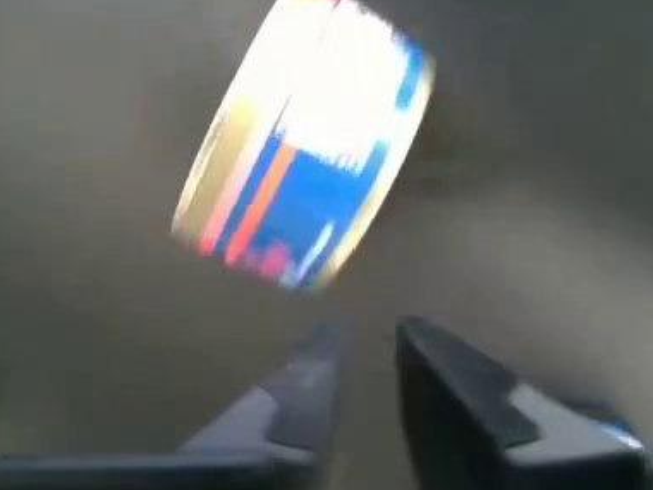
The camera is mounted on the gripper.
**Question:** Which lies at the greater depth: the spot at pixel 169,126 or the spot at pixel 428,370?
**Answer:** The spot at pixel 169,126.

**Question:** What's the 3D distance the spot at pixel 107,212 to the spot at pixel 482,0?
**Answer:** 162 millimetres.

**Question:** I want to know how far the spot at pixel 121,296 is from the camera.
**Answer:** 232 millimetres.

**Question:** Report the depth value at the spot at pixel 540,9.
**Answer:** 196 millimetres.

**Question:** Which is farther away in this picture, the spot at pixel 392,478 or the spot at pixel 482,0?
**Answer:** The spot at pixel 392,478.

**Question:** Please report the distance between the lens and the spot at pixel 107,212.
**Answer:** 223 millimetres.

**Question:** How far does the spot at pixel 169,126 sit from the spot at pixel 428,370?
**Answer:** 164 millimetres.

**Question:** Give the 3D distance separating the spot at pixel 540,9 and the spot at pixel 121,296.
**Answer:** 195 millimetres.

